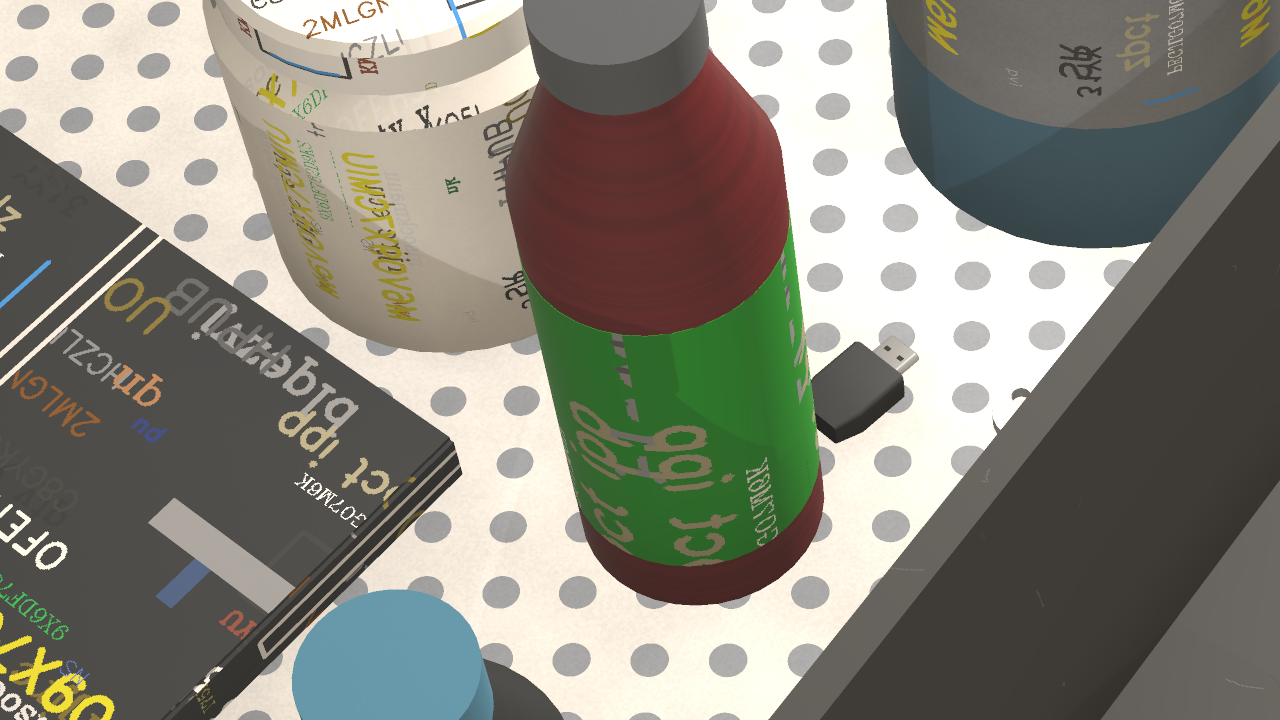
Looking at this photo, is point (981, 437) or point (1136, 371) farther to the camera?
point (981, 437)

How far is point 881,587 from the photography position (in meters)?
0.534

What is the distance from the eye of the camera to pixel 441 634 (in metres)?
0.534

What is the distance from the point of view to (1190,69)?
0.673m

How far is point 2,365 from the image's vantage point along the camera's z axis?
71.5 cm

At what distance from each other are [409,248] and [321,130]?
0.123ft

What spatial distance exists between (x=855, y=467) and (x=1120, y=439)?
11.8cm

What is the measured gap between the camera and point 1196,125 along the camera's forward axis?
68.9 centimetres

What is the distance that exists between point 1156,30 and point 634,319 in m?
0.132

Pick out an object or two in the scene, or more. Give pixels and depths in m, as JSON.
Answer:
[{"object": "bottle", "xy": [665, 300], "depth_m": 0.594}]

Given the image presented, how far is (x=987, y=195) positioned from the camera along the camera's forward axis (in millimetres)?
715

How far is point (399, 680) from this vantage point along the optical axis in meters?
0.530

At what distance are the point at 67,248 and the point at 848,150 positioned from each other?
170 millimetres

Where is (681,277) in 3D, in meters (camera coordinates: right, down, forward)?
(0.007, -0.014, 0.590)

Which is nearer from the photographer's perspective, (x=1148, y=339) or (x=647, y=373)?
(x=1148, y=339)

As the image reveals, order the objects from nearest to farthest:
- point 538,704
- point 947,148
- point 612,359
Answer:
point 538,704, point 612,359, point 947,148

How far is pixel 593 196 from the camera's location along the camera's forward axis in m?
0.582

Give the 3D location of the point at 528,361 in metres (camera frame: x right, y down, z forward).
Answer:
(-0.023, 0.000, 0.716)
